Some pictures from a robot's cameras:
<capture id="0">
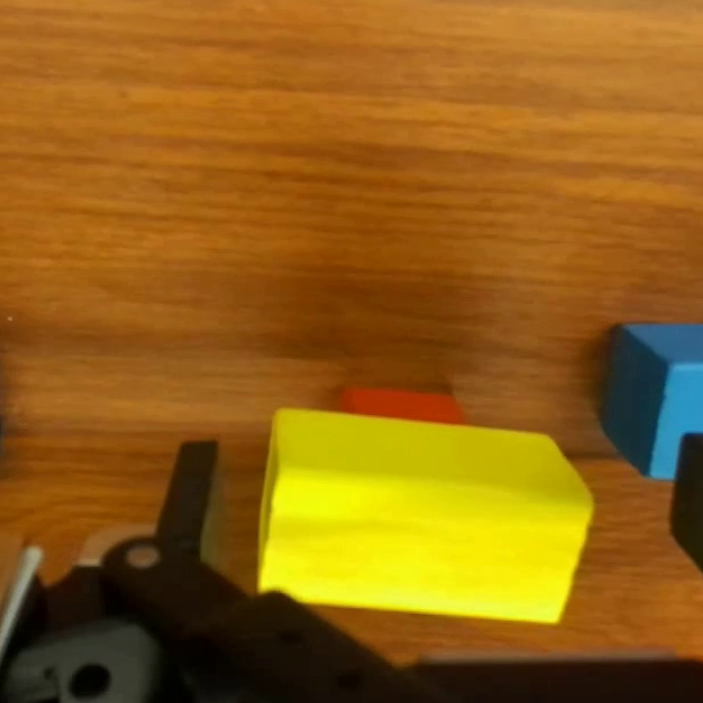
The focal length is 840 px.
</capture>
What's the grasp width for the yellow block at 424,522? 0.038 meters
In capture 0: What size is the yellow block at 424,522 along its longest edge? 0.061 meters
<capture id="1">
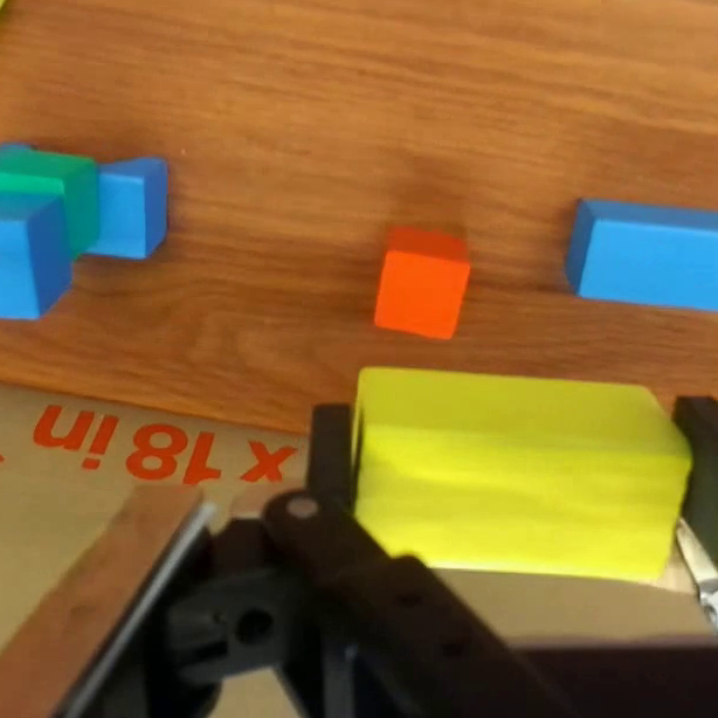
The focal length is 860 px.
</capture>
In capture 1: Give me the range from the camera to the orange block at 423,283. 0.297 meters
